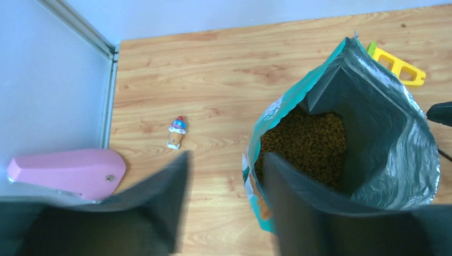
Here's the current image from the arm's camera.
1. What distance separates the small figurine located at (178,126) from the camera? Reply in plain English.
The small figurine located at (178,126) lies at roughly 54.9cm from the camera.
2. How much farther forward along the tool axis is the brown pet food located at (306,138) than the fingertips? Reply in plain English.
Measured along the approach axis, the fingertips are short of the brown pet food located at (306,138) by 11.8cm.
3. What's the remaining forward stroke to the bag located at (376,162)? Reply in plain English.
The along-axis distance from the fingertips to the bag located at (376,162) works out to 2.5cm.
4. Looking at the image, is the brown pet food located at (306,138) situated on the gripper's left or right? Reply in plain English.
Horizontally, the brown pet food located at (306,138) is offset from the gripper to the right.
